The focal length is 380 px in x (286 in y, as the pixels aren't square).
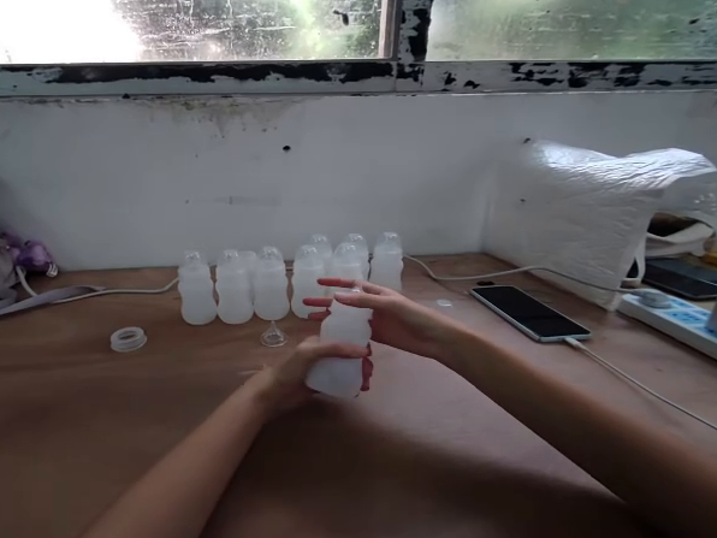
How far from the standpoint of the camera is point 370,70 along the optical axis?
0.645 m

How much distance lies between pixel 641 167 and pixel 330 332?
52.0 cm

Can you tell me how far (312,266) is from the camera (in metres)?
0.534

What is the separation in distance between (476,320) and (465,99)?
0.496 metres

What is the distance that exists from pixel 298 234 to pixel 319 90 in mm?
361

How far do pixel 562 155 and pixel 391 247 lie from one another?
372 millimetres

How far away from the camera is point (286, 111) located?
0.602m

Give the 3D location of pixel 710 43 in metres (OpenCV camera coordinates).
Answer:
(0.693, -0.606, 0.855)

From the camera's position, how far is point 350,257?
0.563 meters

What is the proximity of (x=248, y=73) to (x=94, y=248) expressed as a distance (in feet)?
1.768

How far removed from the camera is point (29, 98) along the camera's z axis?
482 mm

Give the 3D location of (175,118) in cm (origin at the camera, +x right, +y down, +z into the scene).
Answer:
(-30.8, -33.8, 56.1)

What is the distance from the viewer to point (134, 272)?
2.234 ft

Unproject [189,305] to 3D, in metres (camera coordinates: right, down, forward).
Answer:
(-0.239, 0.069, 0.519)

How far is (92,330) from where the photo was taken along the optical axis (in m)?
0.493

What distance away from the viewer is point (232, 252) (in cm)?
49.5

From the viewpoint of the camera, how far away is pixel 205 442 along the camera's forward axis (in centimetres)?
29.8

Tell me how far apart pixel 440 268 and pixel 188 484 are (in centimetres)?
61.9
